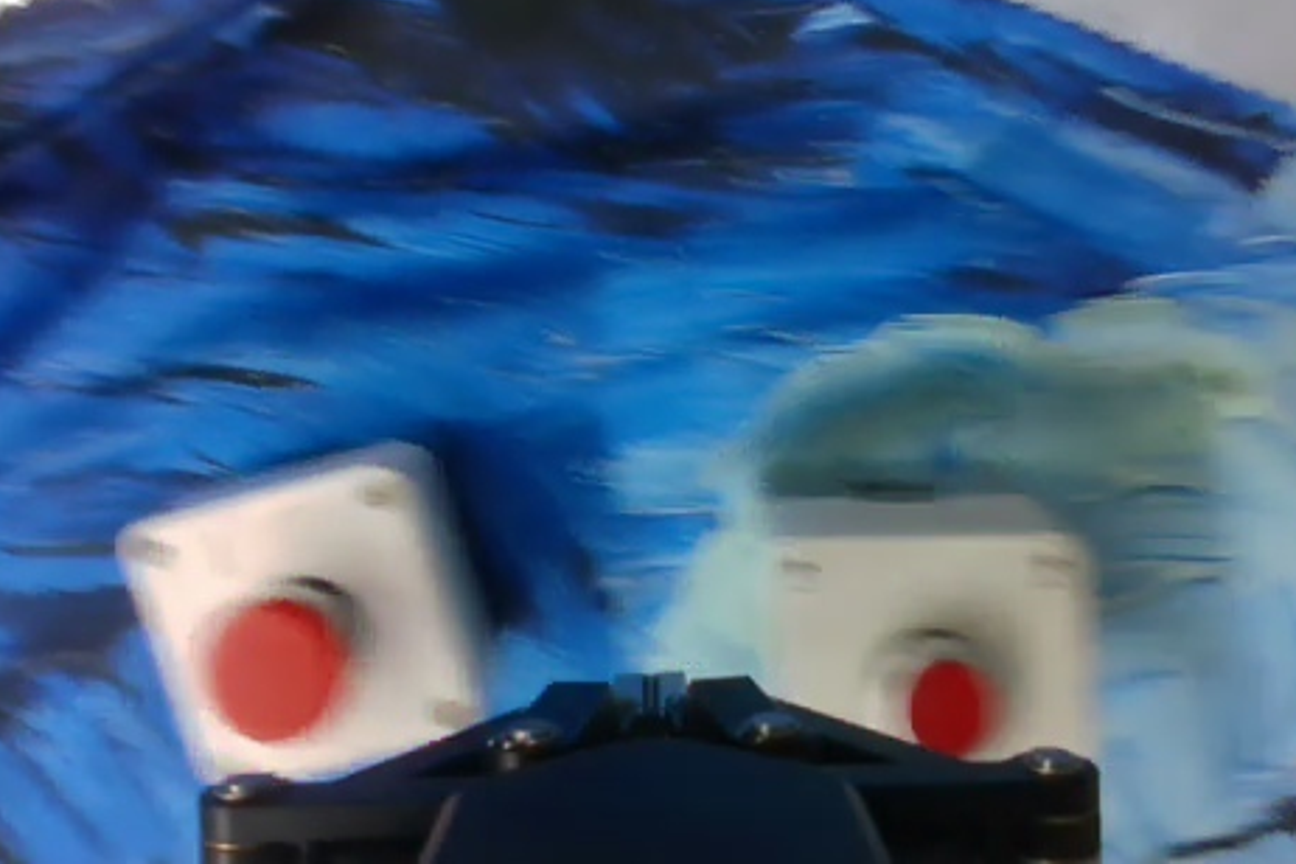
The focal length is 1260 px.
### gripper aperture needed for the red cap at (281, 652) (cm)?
About 3.0 centimeters

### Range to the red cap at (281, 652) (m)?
About 0.293 meters

